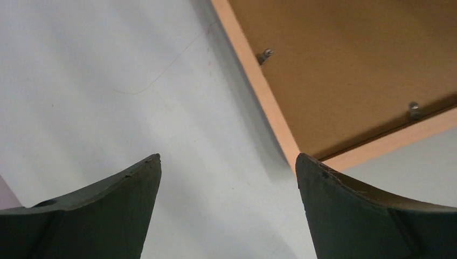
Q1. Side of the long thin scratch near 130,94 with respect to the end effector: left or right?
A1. left

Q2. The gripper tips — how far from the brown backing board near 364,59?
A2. 176 millimeters

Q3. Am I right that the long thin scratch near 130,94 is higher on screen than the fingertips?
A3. yes

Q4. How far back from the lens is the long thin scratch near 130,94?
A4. 284 millimeters

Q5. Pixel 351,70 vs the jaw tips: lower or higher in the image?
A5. higher

